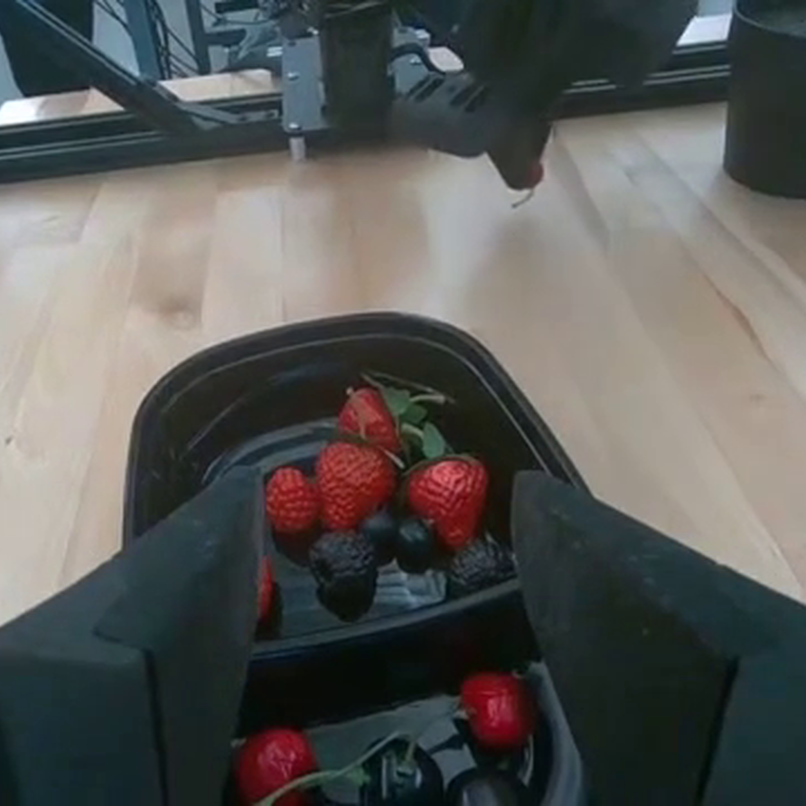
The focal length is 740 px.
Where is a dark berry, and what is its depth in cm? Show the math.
Location: (343, 551)
Opposite edges: (316, 583), (377, 568)
Size in the image = sqrt((377 - 316)^2 + (583 - 568)^2) = 63 px
Real size: about 2.3 cm
Distance from the camera = focal length * real size / size in the image = 740 * 2.3 / 63 = 27.0 cm
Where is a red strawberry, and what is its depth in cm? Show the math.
Location: (352, 466)
Opposite edges: (316, 485), (395, 485)
Size in the image = 395 - 316 = 79 px
Real size: about 3.1 cm
Distance from the camera = focal length * real size / size in the image = 740 * 3.1 / 79 = 29.0 cm
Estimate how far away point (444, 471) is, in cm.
28.2
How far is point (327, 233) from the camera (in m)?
0.48
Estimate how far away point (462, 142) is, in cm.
37.1
